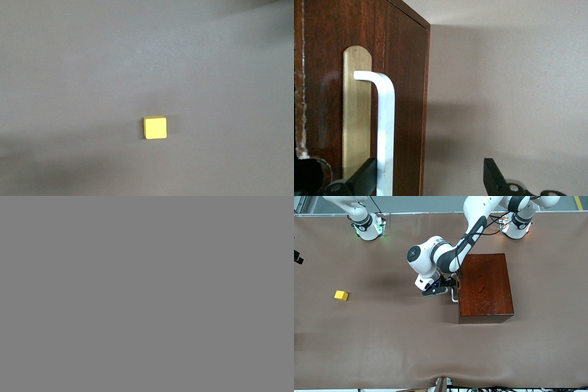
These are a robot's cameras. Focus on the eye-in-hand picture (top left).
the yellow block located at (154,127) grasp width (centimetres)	5.6
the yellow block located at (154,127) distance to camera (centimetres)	58.6
